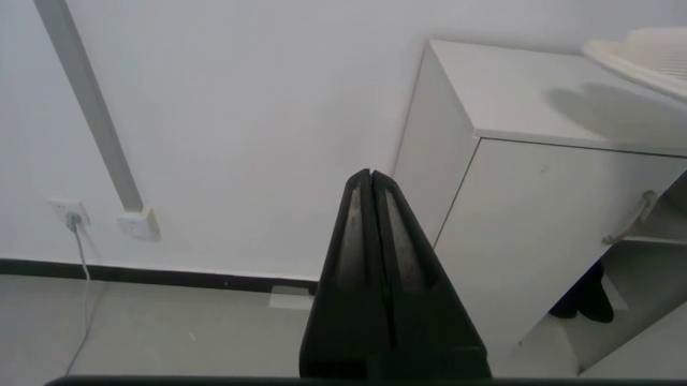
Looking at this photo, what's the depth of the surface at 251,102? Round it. approx. 70 cm
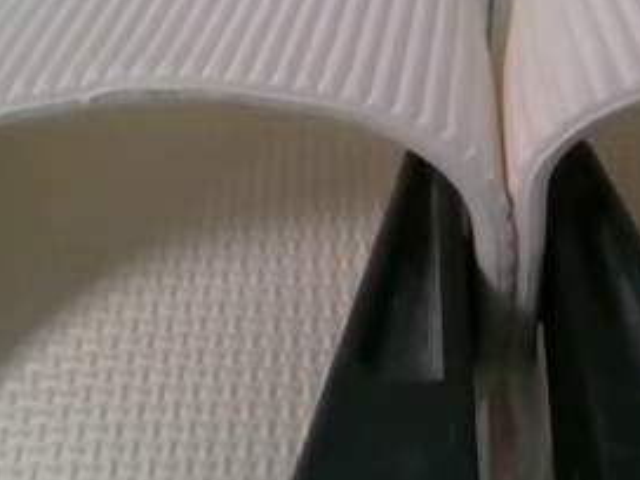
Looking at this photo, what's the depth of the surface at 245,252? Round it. approx. 14 cm
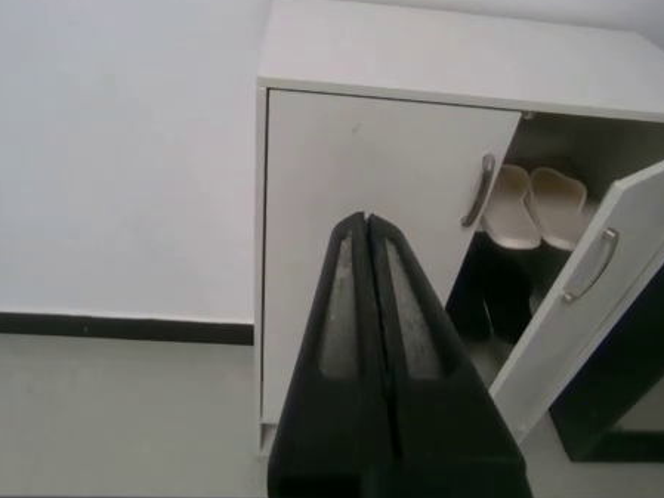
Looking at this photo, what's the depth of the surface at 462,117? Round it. approx. 51 cm
